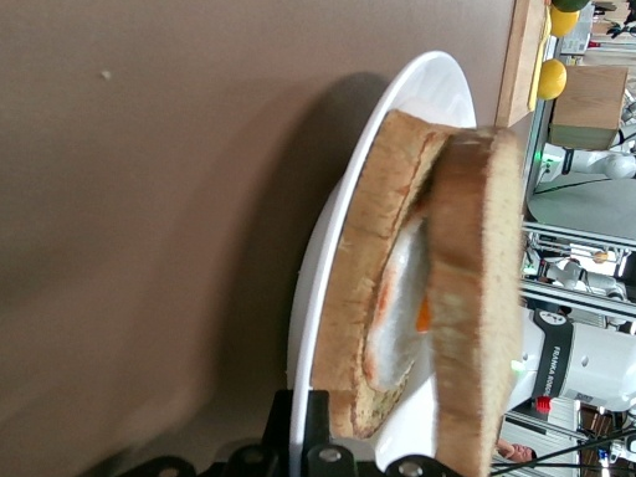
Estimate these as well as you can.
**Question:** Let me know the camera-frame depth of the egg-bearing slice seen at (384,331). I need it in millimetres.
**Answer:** 179 millimetres

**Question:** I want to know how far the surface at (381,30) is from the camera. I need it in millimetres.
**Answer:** 211 millimetres

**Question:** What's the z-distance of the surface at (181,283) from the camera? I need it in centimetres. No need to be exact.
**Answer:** 13 centimetres

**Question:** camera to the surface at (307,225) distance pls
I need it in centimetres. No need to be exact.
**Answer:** 19 centimetres

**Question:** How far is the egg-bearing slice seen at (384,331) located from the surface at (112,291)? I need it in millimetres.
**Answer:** 104 millimetres

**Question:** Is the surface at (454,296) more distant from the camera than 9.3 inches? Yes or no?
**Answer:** no

